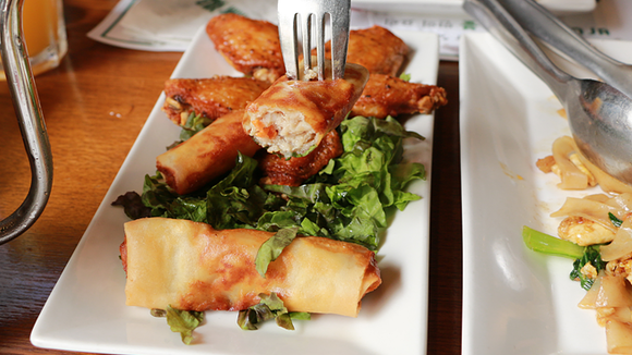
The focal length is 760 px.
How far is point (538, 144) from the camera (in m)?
0.373
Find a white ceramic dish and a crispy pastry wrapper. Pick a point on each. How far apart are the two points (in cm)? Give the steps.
White ceramic dish: at (220, 334), depth ≈ 27.0 cm
Crispy pastry wrapper: at (234, 273), depth ≈ 28.3 cm
Difference across the image ≈ 1.9 cm
Depth difference = 28.3 - 27.0 = 1.3 cm
Straight-line distance = √(difference across the image² + depth difference²) = √(1.9² + 1.3²) = 2.3 cm
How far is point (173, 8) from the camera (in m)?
0.522
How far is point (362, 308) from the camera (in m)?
0.275
